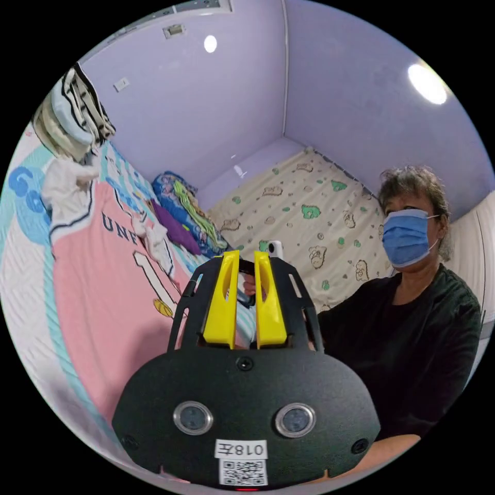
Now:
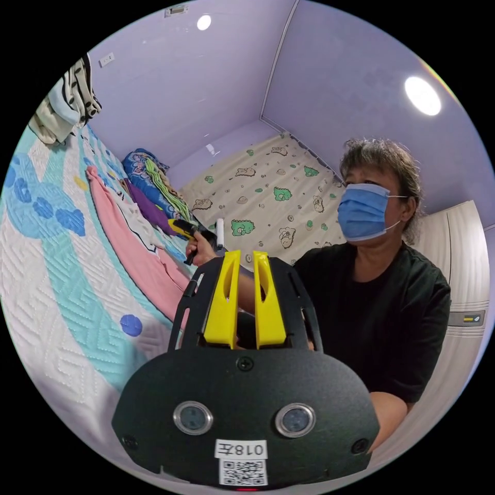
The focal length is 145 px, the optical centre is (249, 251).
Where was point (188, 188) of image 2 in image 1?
[216, 209]
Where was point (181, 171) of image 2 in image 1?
[209, 193]
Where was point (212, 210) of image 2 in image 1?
[240, 231]
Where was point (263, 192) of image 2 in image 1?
[291, 210]
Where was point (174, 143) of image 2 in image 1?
[201, 165]
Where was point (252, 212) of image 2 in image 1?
[280, 232]
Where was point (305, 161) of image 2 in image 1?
[332, 175]
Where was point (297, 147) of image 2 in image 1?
[322, 161]
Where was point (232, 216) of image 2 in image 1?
[260, 237]
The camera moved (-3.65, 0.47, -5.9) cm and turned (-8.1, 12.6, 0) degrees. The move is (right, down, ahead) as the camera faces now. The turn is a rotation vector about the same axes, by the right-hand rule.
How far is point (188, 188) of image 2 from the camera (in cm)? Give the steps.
In image 1: (216, 209)
Lens distortion: too large to triangulate
Depth by eye ≈ 187.4 cm
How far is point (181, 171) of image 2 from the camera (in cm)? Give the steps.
In image 1: (209, 193)
Lens distortion: too large to triangulate
Depth by eye ≈ 194.8 cm
